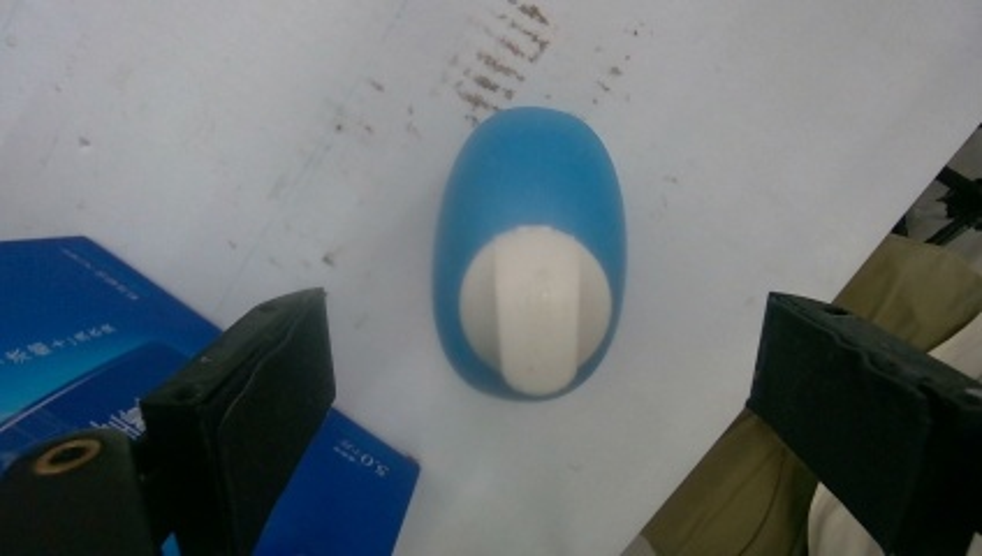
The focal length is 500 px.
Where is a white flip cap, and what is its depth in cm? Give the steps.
Pixel: (536, 288)
Endpoints: (484, 361), (585, 250)
Apparent size = √((585 − 484)² + (361 − 250)²) = 150 px
Actual size ≈ 3.2 cm
Distance from the camera = focal length × actual size ÷ apparent size = 500 × 3.2 ÷ 150 = 10.7 cm
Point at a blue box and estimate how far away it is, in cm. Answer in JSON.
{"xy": [100, 334], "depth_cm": 23.4}
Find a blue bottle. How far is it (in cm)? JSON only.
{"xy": [529, 258], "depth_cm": 10.3}
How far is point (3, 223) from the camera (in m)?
0.297
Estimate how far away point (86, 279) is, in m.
0.263
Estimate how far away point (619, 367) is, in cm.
30.4
